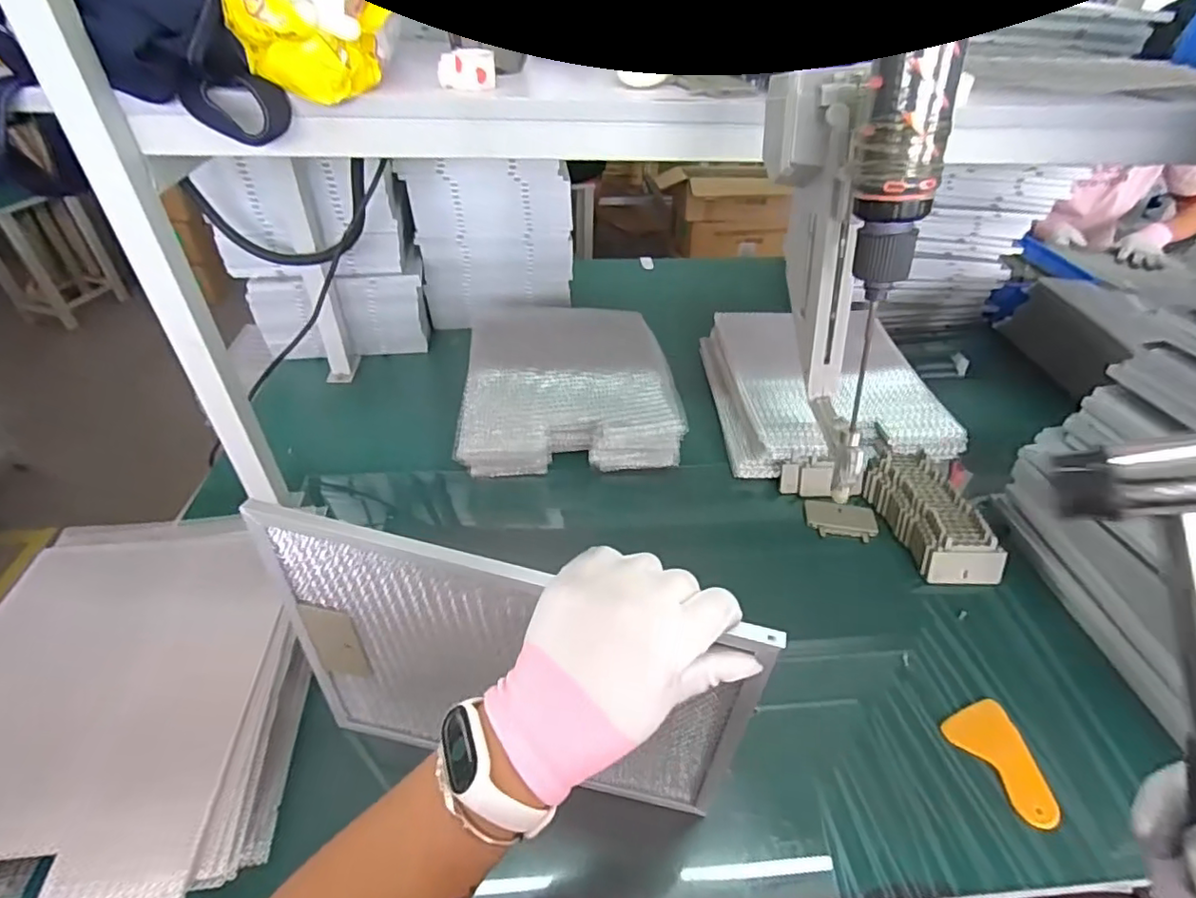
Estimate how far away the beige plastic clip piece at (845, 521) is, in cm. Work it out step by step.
Endpoints: (804, 515), (878, 525)
Physical size ≈ 9.4 cm
Size in the image = √((878 - 804)² + (525 - 515)²) = 75 px
Focal length ≈ 580 px
Depth = focal length · physical size / size in the image = 580 · 9.4 / 75 = 72.7 cm
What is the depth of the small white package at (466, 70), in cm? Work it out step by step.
Endpoints: (437, 70), (495, 70)
Physical size ≈ 4.8 cm
Size in the image = 495 - 437 = 58 px
Depth = focal length · physical size / size in the image = 580 · 4.8 / 58 = 48.0 cm
